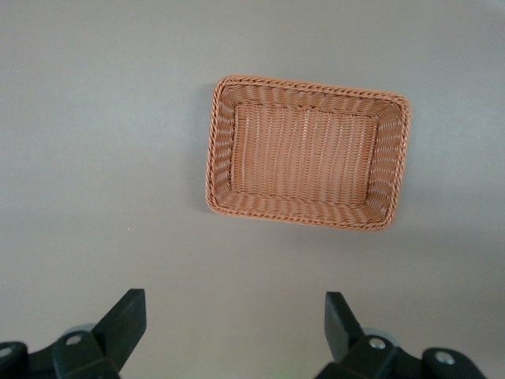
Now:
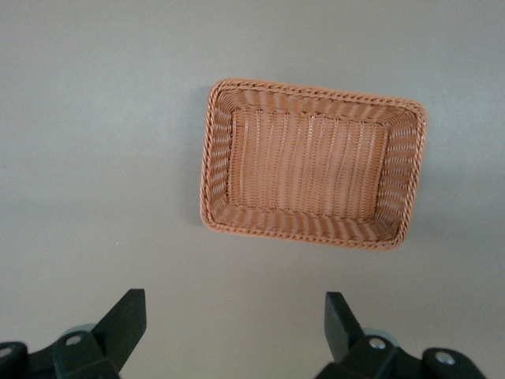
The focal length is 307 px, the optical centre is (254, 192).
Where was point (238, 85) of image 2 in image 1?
[240, 81]
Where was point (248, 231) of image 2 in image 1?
[249, 214]
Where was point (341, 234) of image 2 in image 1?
[335, 217]
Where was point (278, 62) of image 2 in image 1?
[276, 61]
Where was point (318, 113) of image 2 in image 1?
[313, 107]
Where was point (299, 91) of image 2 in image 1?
[295, 85]
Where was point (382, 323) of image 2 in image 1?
[375, 303]
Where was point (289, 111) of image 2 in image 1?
[286, 105]
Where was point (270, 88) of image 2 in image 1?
[268, 83]
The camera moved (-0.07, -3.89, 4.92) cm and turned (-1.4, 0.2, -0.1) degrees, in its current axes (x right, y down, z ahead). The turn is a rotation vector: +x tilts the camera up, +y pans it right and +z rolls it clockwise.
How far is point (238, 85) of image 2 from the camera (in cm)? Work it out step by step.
In image 1: (240, 81)
Lens distortion: small
Corrected for the turn = (240, 81) rotated by (1.4, -0.2, 0.1) degrees = (239, 72)
Parallax in y = 72 - 85 = -13 px
Pixels from centre = 72 - 192 = -120 px
Depth = (focal length * move down - pixels from centre * move ahead) / parallax = (307 * (-3.89) - (-120) * 4.92) / (-13) = (-1194.23 - (-590.4)) / (-13) = -603.83 / (-13) = 46.4 cm
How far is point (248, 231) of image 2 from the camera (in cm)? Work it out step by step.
In image 1: (249, 214)
Lens distortion: small
Corrected for the turn = (249, 214) rotated by (1.4, -0.2, 0.1) degrees = (248, 206)
Parallax in y = 206 - 231 = -25 px
Pixels from centre = 206 - 192 = 14 px
Depth = (focal length * move down - pixels from centre * move ahead) / parallax = (307 * (-3.89) - 14 * 4.92) / (-25) = (-1194.23 - 68.88) / (-25) = -1263.11 / (-25) = 50.5 cm
